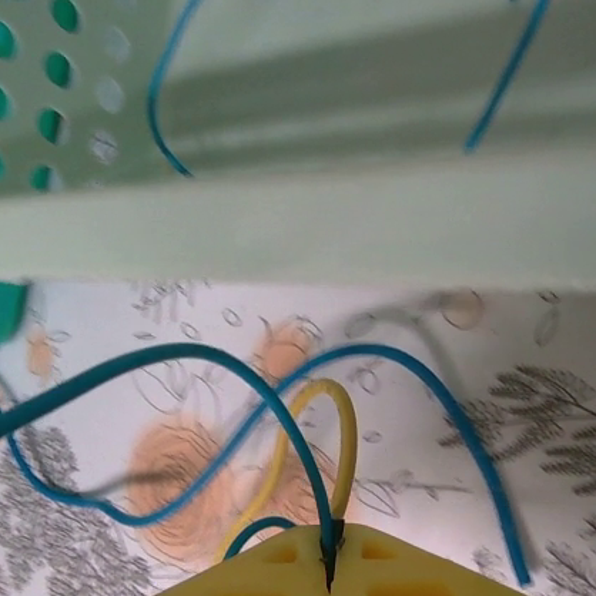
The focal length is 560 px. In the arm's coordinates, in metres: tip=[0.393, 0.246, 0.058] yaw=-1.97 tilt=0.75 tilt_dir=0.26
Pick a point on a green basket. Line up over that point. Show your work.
Green basket: pixel (432, 214)
Where the gripper would land: (414, 514)
Gap right in the image ≈ 0.034 m
Gap up in the image ≈ 0.039 m
Image right, in the arm's axes = (cos(yaw), sin(yaw)) = (cos(-1.97), sin(-1.97)) = (-0.389, -0.921)
Image up, in the arm's axes = (-sin(yaw), cos(yaw)) = (0.921, -0.389)
Move = gap right × image right + gap up × image up = 0.034 × (-0.389, -0.921) + 0.039 × (0.921, -0.389) = (0.023, -0.046) m
Target = tip + move = (0.393, 0.246) + (0.023, -0.046) = (0.416, 0.200) m
Distance to move = √(0.023² + (-0.046)²) = 0.051 m
Lined up already (within 0.02 m)? 0.051 ≥ 0.02, so no
